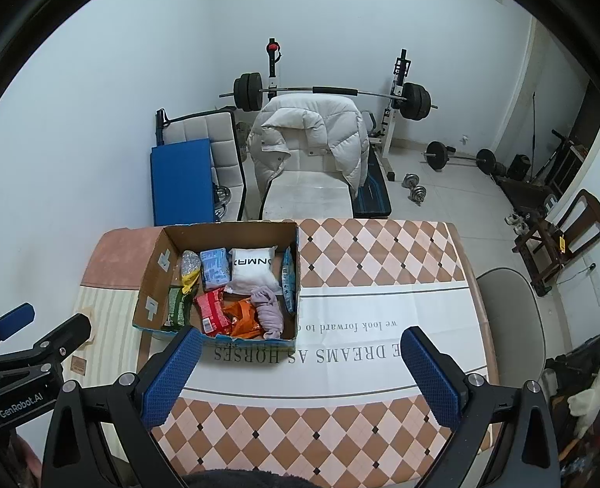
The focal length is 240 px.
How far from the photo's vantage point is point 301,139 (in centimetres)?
111.1

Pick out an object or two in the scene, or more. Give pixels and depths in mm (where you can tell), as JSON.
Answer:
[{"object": "grey chair", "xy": [508, 317]}, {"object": "open cardboard box", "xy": [154, 275], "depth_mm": 468}, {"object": "barbell rack", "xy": [322, 90]}, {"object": "lilac cloth", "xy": [269, 312], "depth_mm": 448}, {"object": "white pillow pack", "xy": [250, 269], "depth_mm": 492}]

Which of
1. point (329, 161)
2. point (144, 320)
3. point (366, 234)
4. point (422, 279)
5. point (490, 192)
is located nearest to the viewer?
point (144, 320)

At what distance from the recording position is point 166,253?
52.2cm

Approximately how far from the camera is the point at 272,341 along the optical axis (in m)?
0.361

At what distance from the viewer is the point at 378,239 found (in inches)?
24.23

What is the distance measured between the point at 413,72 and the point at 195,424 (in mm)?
2558

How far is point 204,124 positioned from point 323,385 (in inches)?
43.85

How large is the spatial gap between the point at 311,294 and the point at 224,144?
2.813 feet

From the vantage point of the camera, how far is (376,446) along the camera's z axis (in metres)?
0.323

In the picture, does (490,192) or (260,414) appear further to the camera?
(490,192)

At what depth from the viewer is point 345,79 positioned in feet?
5.537

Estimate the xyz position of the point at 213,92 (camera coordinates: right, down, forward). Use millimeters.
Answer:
(-684, -1223, 1541)

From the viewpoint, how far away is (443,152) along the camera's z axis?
183.2 cm

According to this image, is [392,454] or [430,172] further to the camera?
[430,172]

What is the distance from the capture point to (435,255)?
587mm

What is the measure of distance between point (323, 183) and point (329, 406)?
1024 millimetres

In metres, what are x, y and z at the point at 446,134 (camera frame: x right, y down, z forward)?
(1.569, -1.208, 2.025)
